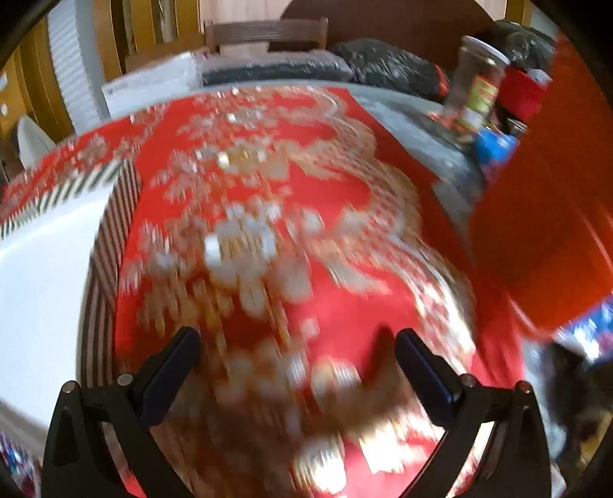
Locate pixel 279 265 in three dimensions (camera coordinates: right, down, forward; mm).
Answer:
(-10, 2, 140)

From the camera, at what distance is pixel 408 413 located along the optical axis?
95mm

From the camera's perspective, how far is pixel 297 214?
0.161 m

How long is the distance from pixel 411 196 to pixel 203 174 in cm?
17.9

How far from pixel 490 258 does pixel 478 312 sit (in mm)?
35

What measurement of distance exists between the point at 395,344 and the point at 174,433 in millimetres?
124

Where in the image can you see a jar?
[477,88]

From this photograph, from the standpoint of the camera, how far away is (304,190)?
17.5 centimetres

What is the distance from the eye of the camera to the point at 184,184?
17.7 cm

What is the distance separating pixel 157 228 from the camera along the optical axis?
152 mm

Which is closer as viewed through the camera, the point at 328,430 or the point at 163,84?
the point at 328,430

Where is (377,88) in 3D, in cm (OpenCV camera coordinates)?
(17.1, -36.6, 37.2)

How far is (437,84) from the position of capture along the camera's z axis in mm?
428

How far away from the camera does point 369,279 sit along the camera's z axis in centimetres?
13.7

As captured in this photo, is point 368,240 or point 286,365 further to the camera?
point 368,240

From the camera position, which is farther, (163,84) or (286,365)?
(163,84)

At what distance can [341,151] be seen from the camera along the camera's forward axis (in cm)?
20.8

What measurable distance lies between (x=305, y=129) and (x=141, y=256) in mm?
206
